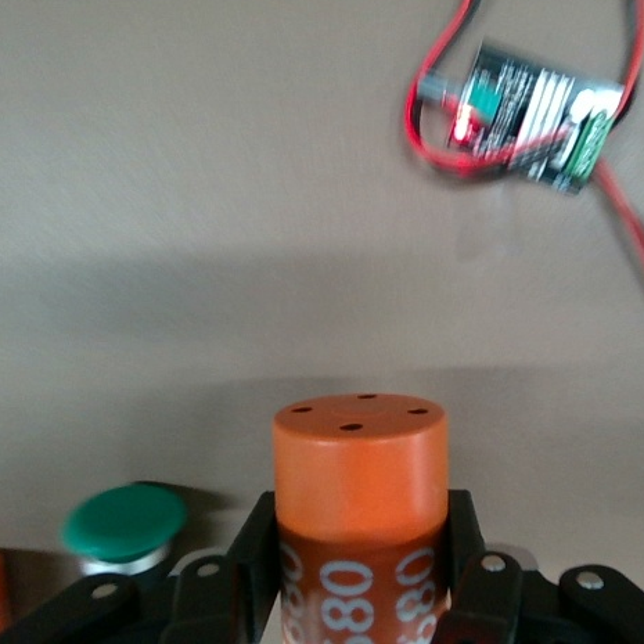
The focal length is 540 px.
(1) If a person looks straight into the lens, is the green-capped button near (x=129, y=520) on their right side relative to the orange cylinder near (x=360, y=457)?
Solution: yes
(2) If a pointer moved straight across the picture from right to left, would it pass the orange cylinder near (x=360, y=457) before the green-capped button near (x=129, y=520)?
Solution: yes
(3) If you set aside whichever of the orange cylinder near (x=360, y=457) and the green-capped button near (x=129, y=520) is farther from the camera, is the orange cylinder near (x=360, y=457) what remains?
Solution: yes
